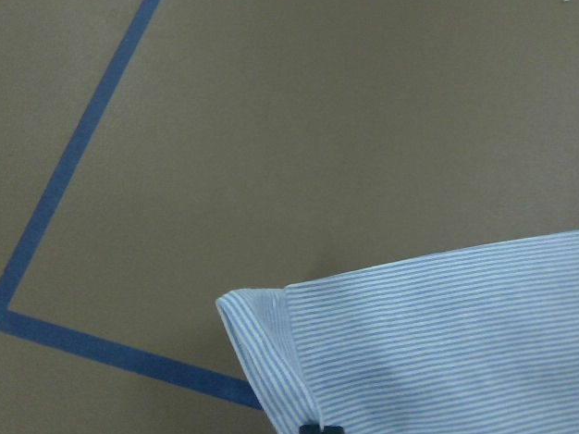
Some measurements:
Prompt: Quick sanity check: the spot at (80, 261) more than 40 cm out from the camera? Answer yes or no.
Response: No.

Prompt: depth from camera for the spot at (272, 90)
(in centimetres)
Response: 25.0 cm.

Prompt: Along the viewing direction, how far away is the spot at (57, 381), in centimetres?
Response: 19.5 cm.

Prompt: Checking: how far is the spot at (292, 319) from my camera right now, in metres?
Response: 0.204 m.

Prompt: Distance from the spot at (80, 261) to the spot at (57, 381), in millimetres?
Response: 56 mm.

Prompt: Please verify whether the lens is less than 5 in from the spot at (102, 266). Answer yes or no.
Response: No.

